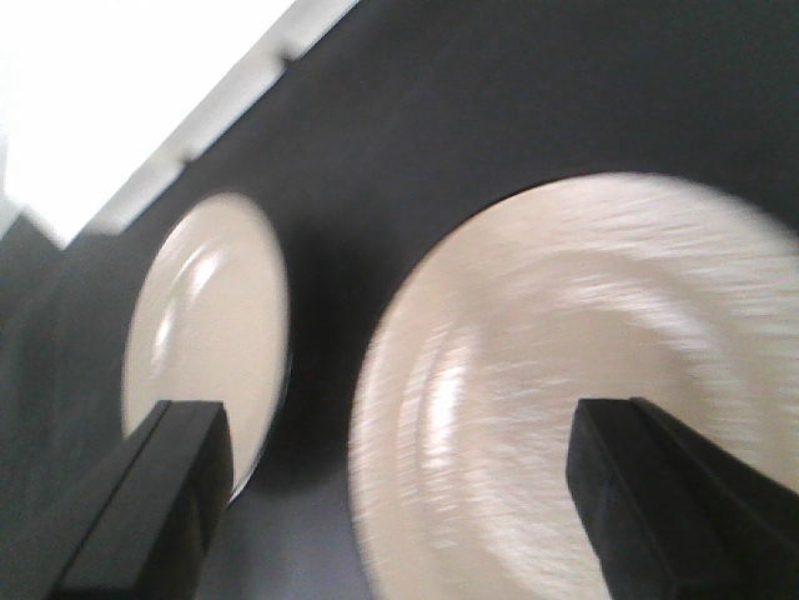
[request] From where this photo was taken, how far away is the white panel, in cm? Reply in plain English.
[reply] Roughly 52.9cm from the viewpoint.
